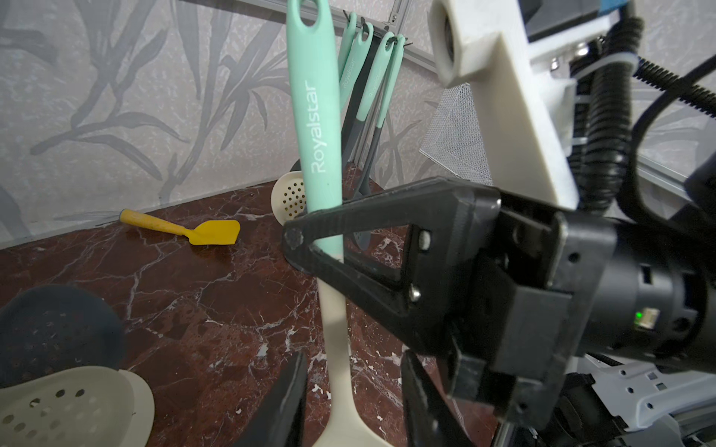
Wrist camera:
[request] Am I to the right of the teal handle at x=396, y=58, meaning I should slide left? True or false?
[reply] False.
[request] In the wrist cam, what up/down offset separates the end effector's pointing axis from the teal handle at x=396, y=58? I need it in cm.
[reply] Up: 11.9 cm.
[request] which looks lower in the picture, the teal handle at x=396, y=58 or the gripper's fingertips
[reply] The gripper's fingertips.
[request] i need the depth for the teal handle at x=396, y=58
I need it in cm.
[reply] About 33.2 cm.
